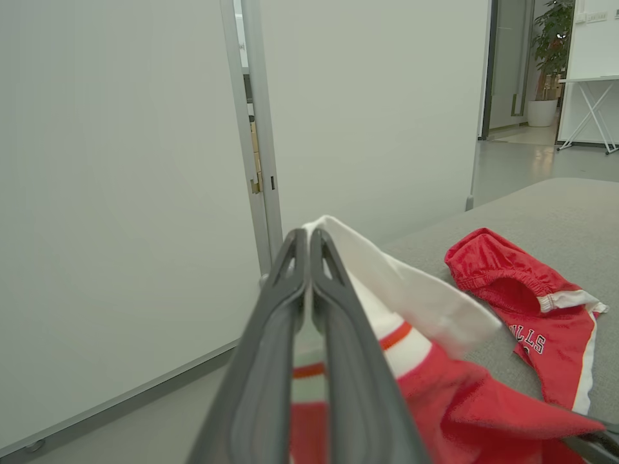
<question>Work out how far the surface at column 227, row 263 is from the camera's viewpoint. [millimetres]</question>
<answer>approx. 796 mm</answer>
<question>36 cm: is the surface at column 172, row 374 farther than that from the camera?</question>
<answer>yes</answer>
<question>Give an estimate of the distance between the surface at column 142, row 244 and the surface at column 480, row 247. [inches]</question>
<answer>approx. 25.2 in</answer>
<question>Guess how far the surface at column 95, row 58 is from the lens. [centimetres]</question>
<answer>approx. 52.4 cm</answer>
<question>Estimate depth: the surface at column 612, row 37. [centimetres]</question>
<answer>approx. 276.6 cm</answer>
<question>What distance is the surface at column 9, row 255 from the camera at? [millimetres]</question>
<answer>approx. 529 mm</answer>
